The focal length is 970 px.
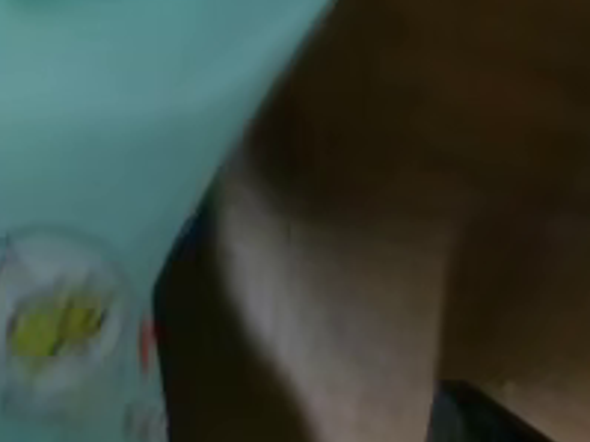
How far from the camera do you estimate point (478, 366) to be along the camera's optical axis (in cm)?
11.1

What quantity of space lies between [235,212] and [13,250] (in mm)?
27

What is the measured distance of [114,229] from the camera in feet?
0.28

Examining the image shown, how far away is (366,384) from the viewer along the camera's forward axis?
0.11 meters

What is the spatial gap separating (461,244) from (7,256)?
0.155 feet

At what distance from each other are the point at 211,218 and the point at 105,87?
2.3 centimetres

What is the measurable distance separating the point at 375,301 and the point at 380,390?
0.01 m

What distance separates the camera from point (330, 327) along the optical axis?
0.354 ft

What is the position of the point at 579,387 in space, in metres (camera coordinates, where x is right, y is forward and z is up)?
(0.029, 0.112, -0.017)

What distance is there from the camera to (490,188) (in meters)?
0.10

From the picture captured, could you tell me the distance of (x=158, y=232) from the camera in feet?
0.29

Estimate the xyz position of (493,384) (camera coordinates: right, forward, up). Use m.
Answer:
(0.020, 0.111, -0.017)

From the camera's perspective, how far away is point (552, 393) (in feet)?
0.37

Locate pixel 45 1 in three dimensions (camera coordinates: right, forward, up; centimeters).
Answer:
(-2.3, 8.5, 2.0)

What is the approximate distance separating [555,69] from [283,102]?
2.6cm

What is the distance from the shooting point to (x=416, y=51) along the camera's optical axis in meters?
0.10

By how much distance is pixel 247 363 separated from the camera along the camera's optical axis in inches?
4.29

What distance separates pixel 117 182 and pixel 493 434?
1.51 inches
